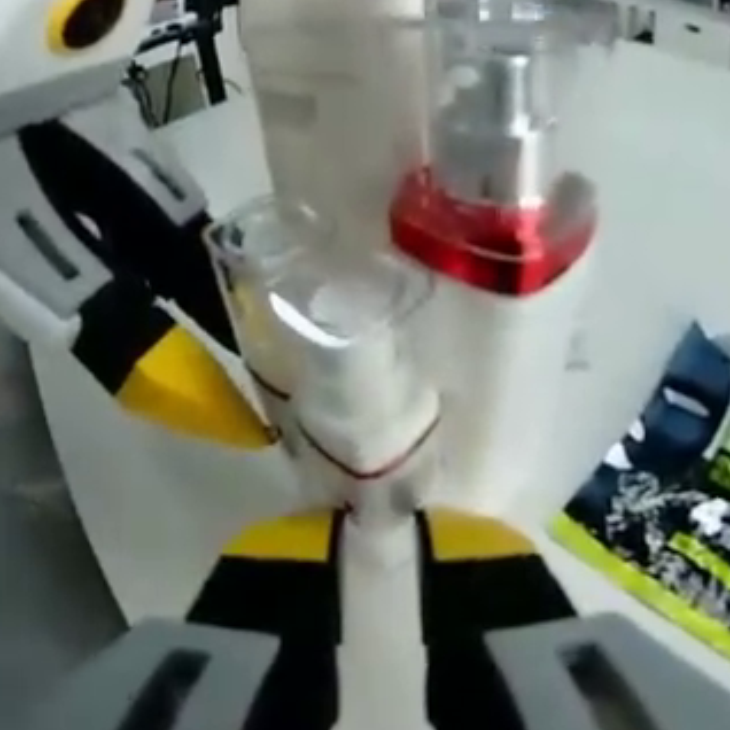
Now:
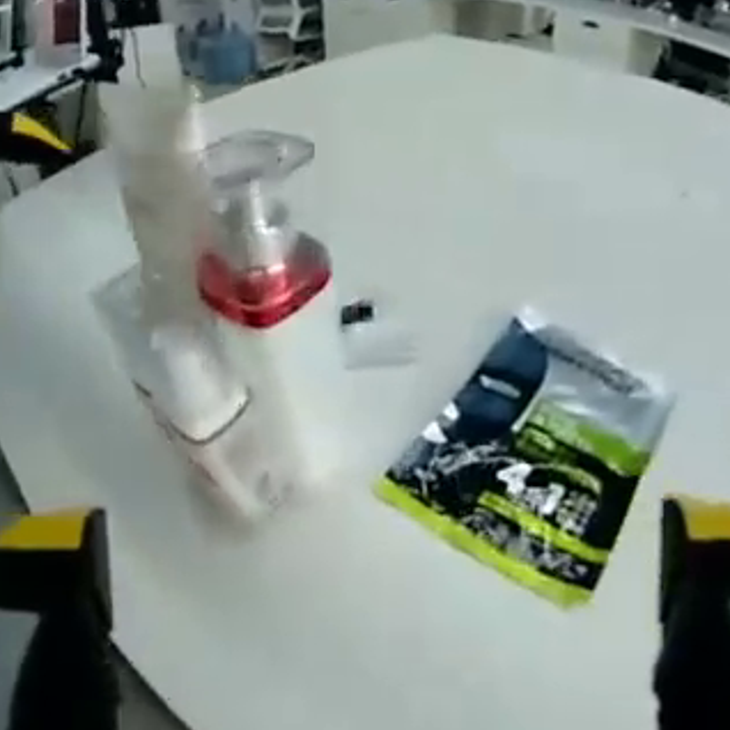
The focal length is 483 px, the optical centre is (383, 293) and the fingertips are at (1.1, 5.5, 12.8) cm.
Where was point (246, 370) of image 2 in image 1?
[445, 366]
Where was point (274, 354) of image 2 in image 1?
[511, 338]
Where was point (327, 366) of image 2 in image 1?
[551, 362]
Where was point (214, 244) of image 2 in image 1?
[431, 158]
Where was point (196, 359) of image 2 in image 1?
[382, 345]
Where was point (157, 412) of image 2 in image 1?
[290, 423]
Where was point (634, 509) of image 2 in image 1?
out of view
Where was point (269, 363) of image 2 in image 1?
[500, 352]
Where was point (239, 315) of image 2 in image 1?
[475, 272]
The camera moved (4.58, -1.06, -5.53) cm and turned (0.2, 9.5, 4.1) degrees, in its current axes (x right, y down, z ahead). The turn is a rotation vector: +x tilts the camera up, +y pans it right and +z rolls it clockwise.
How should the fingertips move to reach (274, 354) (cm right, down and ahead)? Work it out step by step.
Match in image 1: (511, 338)
Lens distortion: small
Corrected for the turn = (511, 338) rotated by (-0.2, -9.5, -4.1) degrees = (431, 332)
Parallax in x = 431 - 274 = 157 px
Pixels from centre = 431 - 383 = 48 px
Depth = (focal length * move right - pixels from centre * move ahead) / parallax = (483 * 4.58 - 48 * (-5.53)) / 157 = (2212.14 - (-265.44)) / 157 = 2477.58 / 157 = 15.8 cm
Right of the camera = (x - centre x) * depth / focal length = (274 - 383) * 15.8 / 483 = -3.6 cm
Down from the camera = (y - centre y) * depth / focal length = (354 - 293) * 15.8 / 483 = 2.0 cm
Offset = (right, down, depth) - fingertips = (-3.6, 2.0, 15.8) - (1.1, 5.5, 12.8) = (-4.7, -3.5, 3.0) cm
Between the fingers? no
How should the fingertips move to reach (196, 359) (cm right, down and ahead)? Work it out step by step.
Match in image 1: (382, 345)
Lens distortion: too large to triangulate
Depth by eye: about 14.6 cm
Right of the camera: about -6.0 cm
Down from the camera: about 2.1 cm
Offset = (right, down, depth) - fingertips = (-6.0, 2.1, 14.6) - (1.1, 5.5, 12.8) = (-7.1, -3.4, 1.8) cm
Between the fingers? no
